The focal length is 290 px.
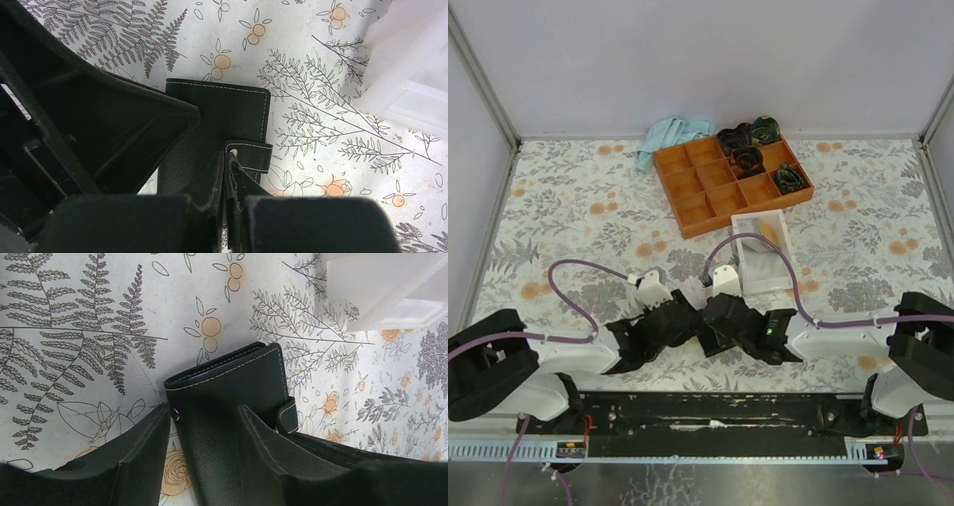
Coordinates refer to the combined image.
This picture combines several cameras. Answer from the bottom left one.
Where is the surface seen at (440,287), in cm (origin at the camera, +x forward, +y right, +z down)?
(24.3, 17.5, -7.4)

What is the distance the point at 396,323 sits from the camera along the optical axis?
0.222 metres

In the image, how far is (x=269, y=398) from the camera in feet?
0.562

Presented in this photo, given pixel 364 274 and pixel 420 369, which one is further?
pixel 420 369

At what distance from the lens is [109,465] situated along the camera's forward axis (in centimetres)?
7.3

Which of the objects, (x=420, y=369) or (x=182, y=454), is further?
(x=420, y=369)

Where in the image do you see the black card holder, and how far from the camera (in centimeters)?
(231, 387), 15.2 centimeters

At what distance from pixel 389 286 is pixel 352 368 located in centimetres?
9.3

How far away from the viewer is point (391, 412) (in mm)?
311

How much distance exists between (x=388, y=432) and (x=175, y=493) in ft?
0.818

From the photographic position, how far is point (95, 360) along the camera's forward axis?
12.6 centimetres

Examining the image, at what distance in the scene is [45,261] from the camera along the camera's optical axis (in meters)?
0.110

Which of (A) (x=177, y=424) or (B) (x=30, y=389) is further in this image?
(A) (x=177, y=424)

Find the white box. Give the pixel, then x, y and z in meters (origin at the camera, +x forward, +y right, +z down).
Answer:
[394, 268], at (0.174, 0.099, -0.065)

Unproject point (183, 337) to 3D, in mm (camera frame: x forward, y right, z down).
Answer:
(152, -22, -22)

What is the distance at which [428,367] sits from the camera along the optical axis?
35.8cm

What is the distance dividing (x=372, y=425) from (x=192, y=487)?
0.204 metres

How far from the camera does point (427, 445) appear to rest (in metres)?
0.384

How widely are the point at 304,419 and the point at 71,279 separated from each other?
0.584 ft
